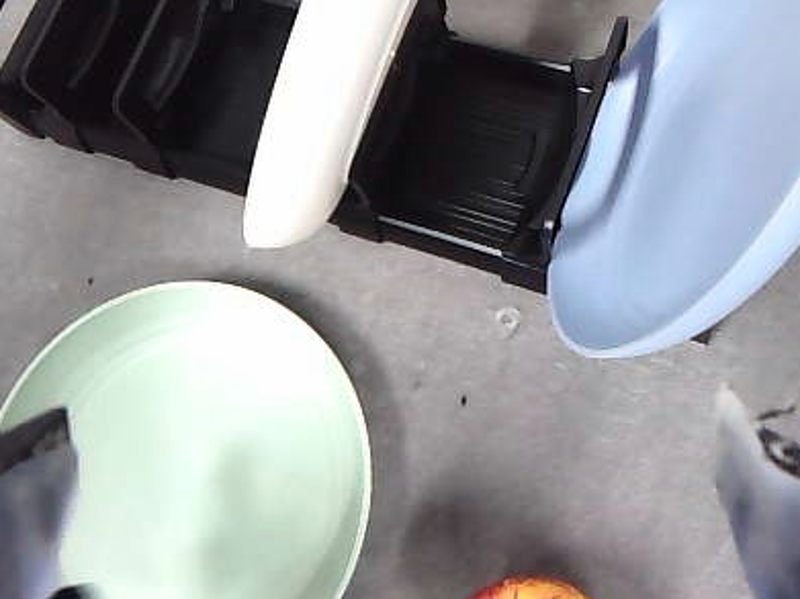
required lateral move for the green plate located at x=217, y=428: left
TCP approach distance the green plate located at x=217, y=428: 0.281 m
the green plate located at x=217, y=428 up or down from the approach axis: down
